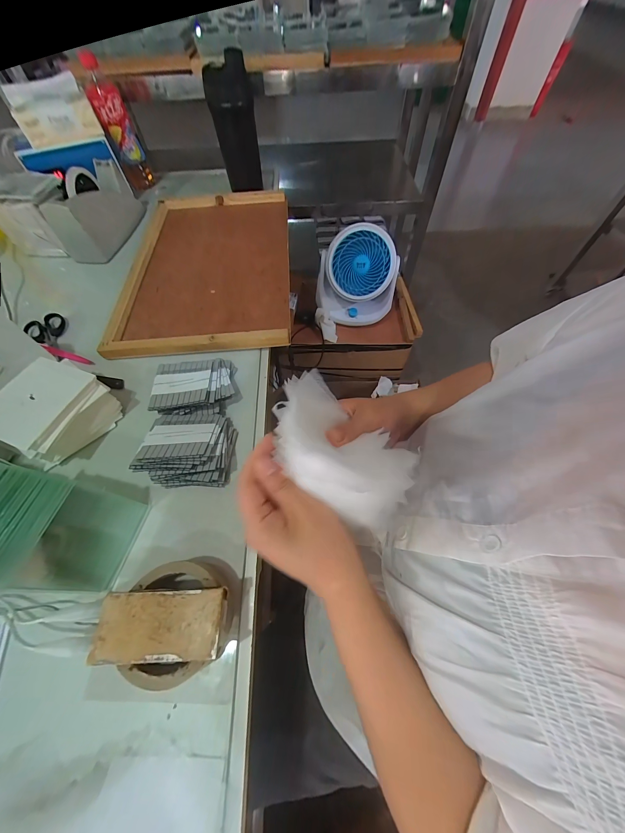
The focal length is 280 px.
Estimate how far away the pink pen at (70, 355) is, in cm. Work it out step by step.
Edges: (41, 346), (93, 364)
Actual size across the view ≈ 8.8 cm
Size in the image = √((93 - 41)² + (364 - 346)²) = 55 px
Depth = focal length · actual size / size in the image = 280 · 8.8 / 55 = 44.8 cm
